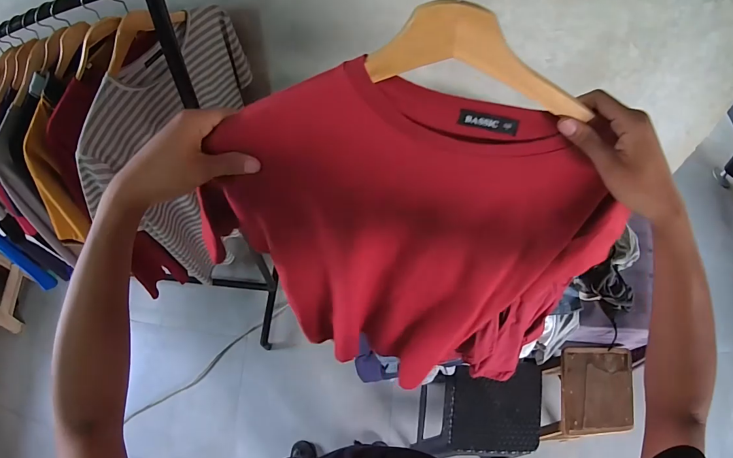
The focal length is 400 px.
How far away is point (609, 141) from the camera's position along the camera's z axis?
0.946ft

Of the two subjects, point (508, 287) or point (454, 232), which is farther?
point (508, 287)

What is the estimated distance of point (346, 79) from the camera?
0.951 ft

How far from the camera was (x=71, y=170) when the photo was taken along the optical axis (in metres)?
0.569

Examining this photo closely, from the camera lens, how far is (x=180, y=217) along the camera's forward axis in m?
0.879

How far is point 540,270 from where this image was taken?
1.560ft

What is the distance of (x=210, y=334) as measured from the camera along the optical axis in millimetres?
1501

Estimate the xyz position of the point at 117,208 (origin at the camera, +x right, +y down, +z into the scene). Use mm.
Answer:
(-209, -21, 292)

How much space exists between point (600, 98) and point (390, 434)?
136.9 cm

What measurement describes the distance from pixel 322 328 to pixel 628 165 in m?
0.604

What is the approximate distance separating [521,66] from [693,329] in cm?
28.6

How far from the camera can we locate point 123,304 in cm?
30.9

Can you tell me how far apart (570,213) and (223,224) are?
42.0 centimetres

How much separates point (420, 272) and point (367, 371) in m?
0.510

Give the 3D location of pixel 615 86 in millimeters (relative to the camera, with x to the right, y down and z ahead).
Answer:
(647, -391, 863)

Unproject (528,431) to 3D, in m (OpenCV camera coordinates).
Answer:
(0.452, 0.559, 0.954)

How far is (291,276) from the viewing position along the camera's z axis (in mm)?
530

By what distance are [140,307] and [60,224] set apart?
94.5 centimetres

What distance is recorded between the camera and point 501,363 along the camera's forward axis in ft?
2.829
